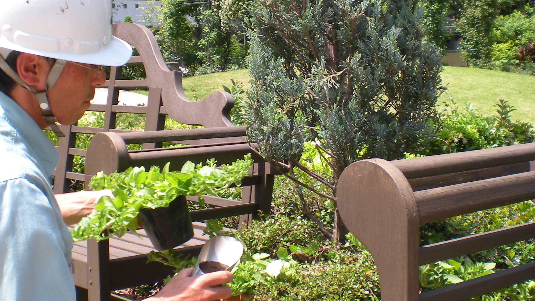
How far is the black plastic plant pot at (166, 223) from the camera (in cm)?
198.7
